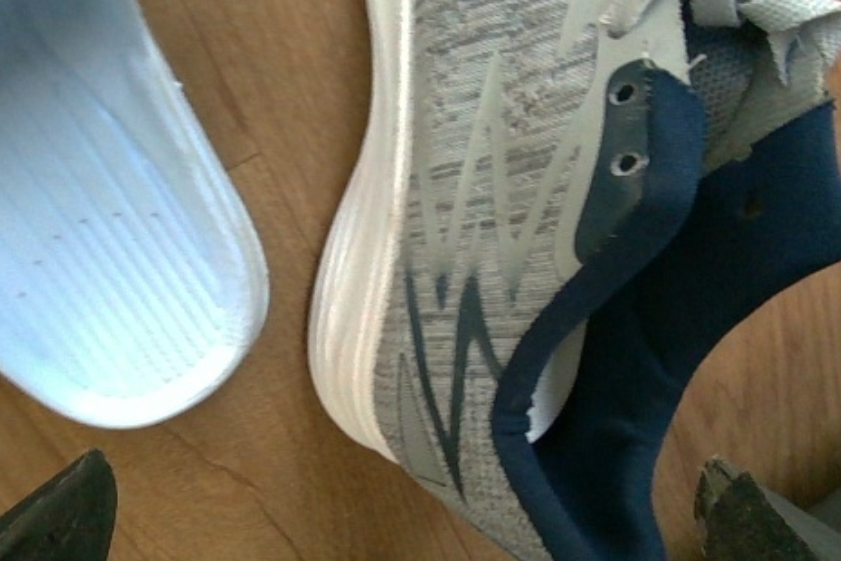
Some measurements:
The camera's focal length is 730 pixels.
Q1. Lining up with the pale blue-white rubber slide sandal @ x=13, y=189 — what's the left/right and up/down move for the gripper?
A1. It needs 3.6 inches to the left and 0.3 inches up.

Q2. what depth is the thick white sole @ x=362, y=279 at
A2. About 8.0 inches.

Q3. After going 5 inches forward, am I still short of the pale blue-white rubber slide sandal @ x=13, y=189?
A3. nope

